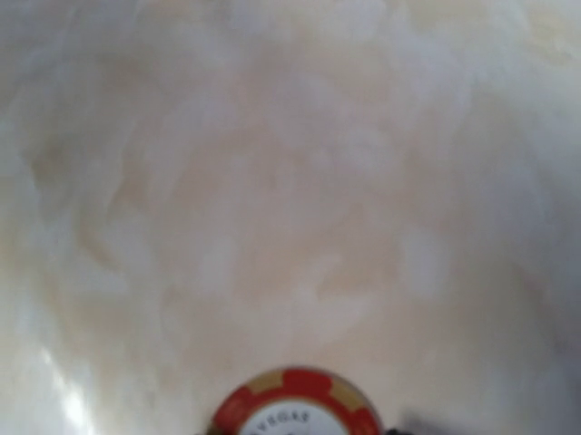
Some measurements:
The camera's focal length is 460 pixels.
### Measure the straight-line distance from the point at (45, 195) to the point at (294, 385). I need it in metres. No need to be exact.
roughly 0.08 m

### Tell me how far into the scene the point at (67, 68) sits, measured from the camera. I need it in metres. No need to be exact.
roughly 0.13 m

### Depth of the point at (45, 195) from the viewer? I need it in metres. No need to be exact.
roughly 0.12 m

### Is the point at (376, 389) less than 0.051 m out from the lens?
no

### Which is the more faraway one, the point at (310, 78) or the point at (294, 385)?
the point at (310, 78)

### Depth of the point at (217, 335) from the viewer? I need it in metres. No need to be exact.
roughly 0.11 m

